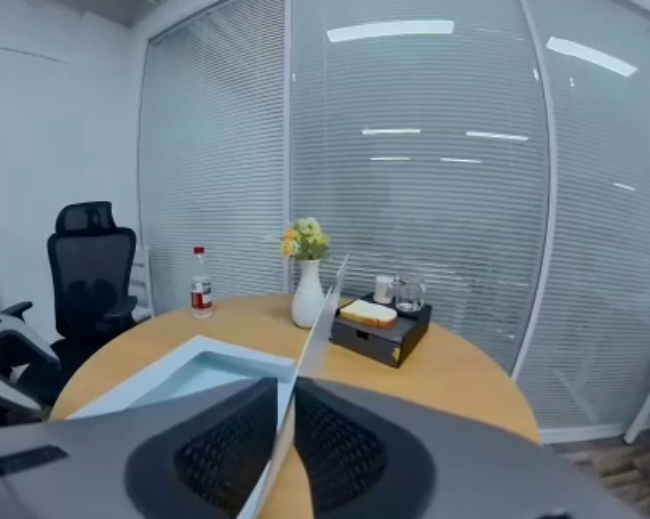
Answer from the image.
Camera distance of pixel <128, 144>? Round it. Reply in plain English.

Pixel <128, 144> is at a depth of 129 centimetres.

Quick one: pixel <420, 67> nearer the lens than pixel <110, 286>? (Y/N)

Y.

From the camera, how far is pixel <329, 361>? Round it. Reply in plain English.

Along the camera's viewing axis, pixel <329, 361> is 53 centimetres out.

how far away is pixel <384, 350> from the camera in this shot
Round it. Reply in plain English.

Measured from the camera, pixel <384, 350> is 53 centimetres away.

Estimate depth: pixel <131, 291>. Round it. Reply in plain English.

The distance between the lens and pixel <131, 291> is 141 centimetres.

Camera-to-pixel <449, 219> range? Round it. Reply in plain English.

Pixel <449, 219> has a depth from the camera of 88 centimetres.

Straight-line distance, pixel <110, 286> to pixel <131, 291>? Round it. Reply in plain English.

The estimated distance from pixel <131, 291> to pixel <110, 286> is 59 centimetres.

